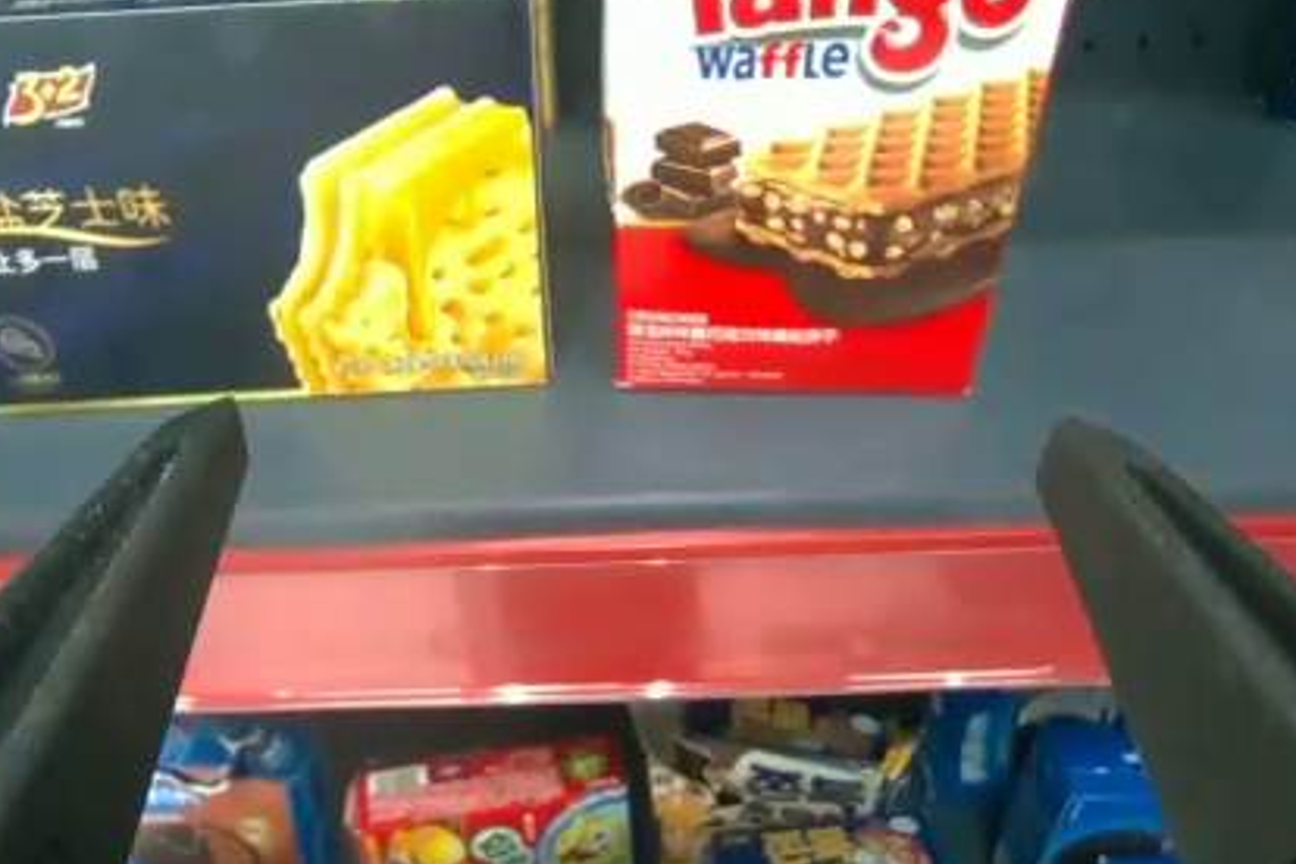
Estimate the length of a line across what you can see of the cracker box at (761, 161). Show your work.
Actual span ≈ 9.8 cm
Endpoints: (608, 161), (1028, 161)
Apparent span = 1028 - 608 = 420 px
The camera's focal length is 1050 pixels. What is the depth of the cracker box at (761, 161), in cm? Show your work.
Depth = focal length · actual span / apparent span = 1050 · 9.8 / 420 = 24.5 cm
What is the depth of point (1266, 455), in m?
0.263
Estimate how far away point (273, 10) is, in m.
0.230
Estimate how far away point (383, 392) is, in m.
0.295
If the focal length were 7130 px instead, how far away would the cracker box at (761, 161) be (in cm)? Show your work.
Depth = focal length · actual span / apparent span = 7130 · 9.8 / 420 = 166.4 cm
